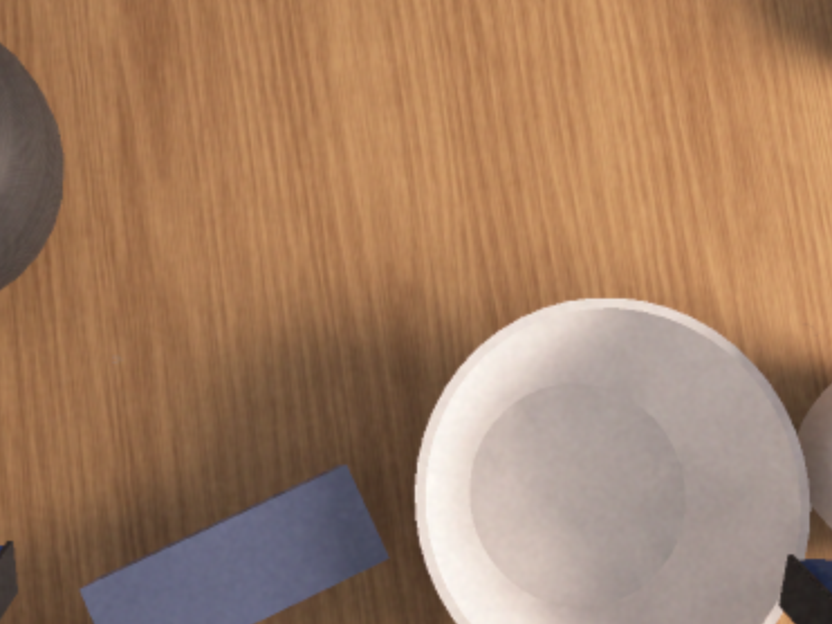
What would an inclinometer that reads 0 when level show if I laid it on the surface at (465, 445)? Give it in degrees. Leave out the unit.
50
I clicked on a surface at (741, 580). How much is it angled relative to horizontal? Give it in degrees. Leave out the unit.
59
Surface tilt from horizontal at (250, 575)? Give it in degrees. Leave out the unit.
0
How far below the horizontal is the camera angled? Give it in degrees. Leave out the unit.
76
